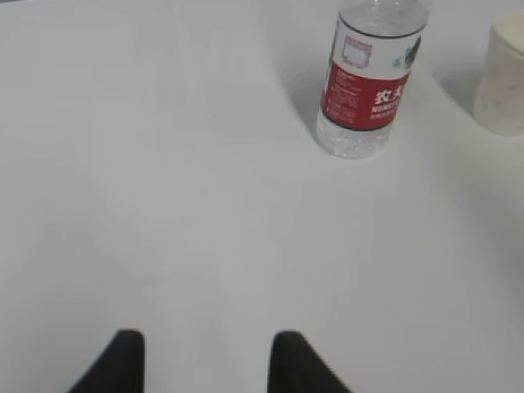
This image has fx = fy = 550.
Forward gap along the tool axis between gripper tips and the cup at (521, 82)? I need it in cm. 35.5 centimetres
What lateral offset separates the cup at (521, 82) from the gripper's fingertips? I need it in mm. Right 248 millimetres
